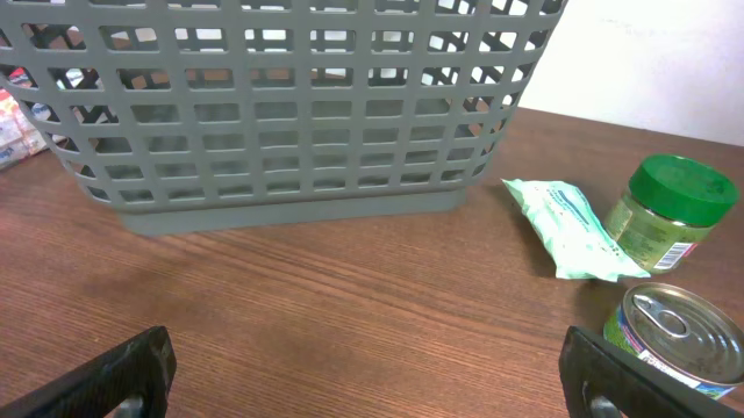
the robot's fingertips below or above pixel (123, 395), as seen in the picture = Above
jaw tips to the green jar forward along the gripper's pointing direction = 0.19 m
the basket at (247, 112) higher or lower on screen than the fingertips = Higher
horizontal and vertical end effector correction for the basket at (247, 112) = Left by 0.08 m and up by 0.03 m
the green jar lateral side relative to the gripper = Right
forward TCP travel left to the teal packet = 0.19 m
